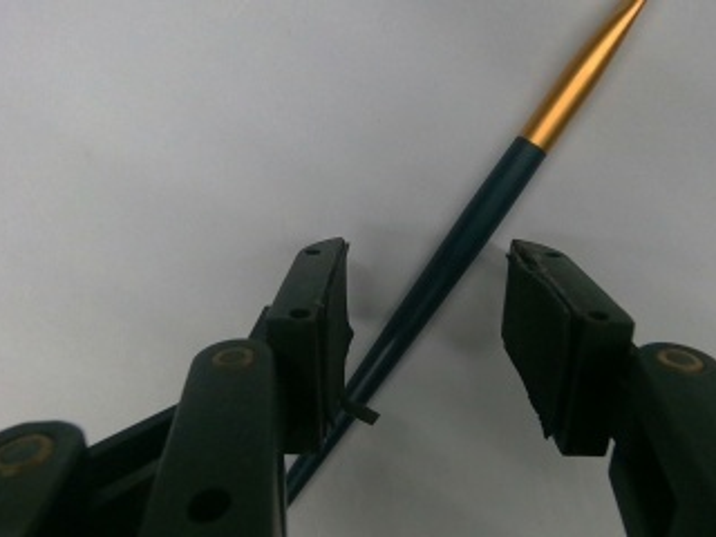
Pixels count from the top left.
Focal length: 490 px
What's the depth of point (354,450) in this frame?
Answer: 12.7 cm
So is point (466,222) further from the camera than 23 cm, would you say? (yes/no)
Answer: no
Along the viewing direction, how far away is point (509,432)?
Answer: 12.3 cm
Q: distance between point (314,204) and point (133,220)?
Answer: 4.5 cm
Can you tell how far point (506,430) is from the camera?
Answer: 12.2 cm
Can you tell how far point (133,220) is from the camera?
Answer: 12.2 cm
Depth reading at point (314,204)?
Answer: 11.7 cm
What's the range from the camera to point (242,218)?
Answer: 11.9 cm
